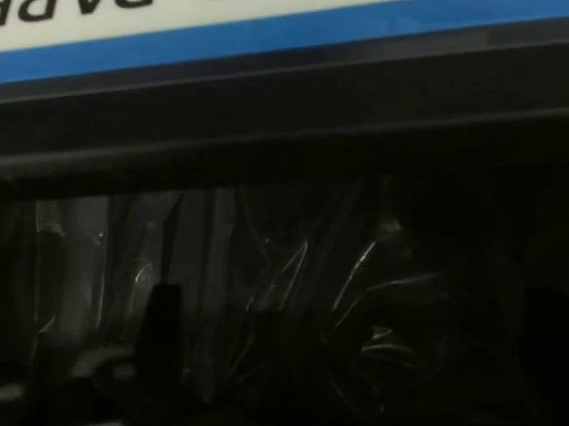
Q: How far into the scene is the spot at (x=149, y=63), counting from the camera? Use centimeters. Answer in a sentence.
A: The picture puts the spot at (x=149, y=63) at a depth of 15.6 centimeters.
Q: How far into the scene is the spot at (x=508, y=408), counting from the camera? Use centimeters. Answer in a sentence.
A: The picture puts the spot at (x=508, y=408) at a depth of 46.0 centimeters.
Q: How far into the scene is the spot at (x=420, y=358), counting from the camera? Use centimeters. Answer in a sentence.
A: The picture puts the spot at (x=420, y=358) at a depth of 48.7 centimeters.
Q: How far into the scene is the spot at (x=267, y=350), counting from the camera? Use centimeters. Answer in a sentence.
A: The picture puts the spot at (x=267, y=350) at a depth of 50.4 centimeters.
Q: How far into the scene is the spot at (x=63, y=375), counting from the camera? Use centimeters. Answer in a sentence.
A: The picture puts the spot at (x=63, y=375) at a depth of 44.7 centimeters.
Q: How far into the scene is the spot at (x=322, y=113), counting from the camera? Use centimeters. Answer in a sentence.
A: The picture puts the spot at (x=322, y=113) at a depth of 14.2 centimeters.
